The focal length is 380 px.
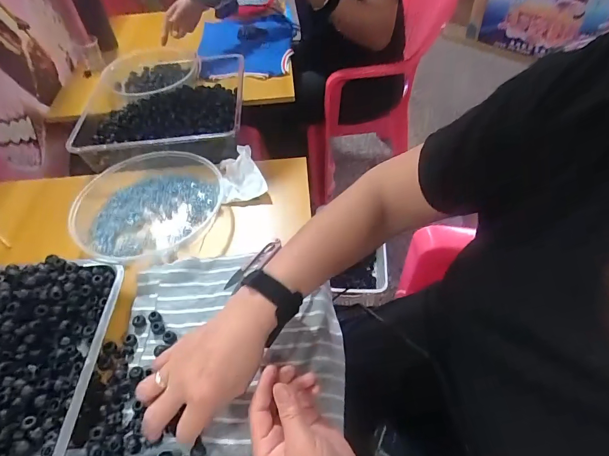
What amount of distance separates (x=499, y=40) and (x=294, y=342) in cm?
200.5

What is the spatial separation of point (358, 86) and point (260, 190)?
52.8 cm

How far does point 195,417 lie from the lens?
1.135 ft

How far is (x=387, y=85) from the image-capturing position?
3.381 ft

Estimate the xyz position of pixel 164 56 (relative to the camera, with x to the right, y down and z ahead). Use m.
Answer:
(-0.387, -0.476, 1.056)

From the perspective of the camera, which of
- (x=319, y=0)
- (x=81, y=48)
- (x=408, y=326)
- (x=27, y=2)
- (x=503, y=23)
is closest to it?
(x=408, y=326)

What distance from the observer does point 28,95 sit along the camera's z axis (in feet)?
2.792

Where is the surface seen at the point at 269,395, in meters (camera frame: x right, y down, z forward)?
(-0.033, 0.160, 0.366)

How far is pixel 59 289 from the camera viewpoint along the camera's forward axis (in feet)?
1.534

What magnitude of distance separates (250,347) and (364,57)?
1038 millimetres

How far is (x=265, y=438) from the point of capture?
34.9 cm

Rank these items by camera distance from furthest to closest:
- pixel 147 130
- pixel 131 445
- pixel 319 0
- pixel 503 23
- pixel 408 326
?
1. pixel 503 23
2. pixel 319 0
3. pixel 147 130
4. pixel 408 326
5. pixel 131 445

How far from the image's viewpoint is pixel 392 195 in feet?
1.325

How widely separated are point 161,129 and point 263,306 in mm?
481

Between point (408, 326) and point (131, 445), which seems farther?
point (408, 326)

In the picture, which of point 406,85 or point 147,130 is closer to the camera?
point 147,130

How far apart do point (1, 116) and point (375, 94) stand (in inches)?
34.12

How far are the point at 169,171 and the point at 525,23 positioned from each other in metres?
1.901

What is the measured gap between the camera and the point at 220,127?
717 mm

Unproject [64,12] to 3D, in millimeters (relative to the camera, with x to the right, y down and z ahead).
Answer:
(-633, -569, 1009)

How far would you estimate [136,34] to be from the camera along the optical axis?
1.221 metres

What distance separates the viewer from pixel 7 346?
0.433 meters

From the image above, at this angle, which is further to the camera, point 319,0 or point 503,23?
point 503,23
